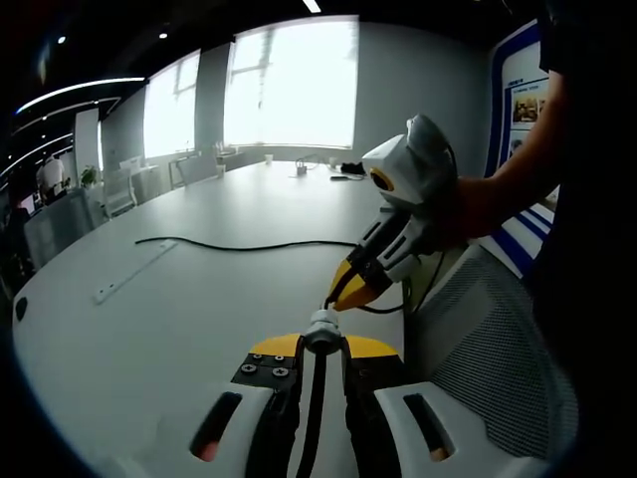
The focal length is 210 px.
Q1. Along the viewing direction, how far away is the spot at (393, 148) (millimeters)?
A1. 161 millimeters, roughly.

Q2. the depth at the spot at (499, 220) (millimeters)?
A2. Its depth is about 169 millimeters.

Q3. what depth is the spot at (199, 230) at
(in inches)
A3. It's roughly 22.1 inches from the lens.

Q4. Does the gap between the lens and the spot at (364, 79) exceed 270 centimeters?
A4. No.

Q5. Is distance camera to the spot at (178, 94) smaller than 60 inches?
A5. No.

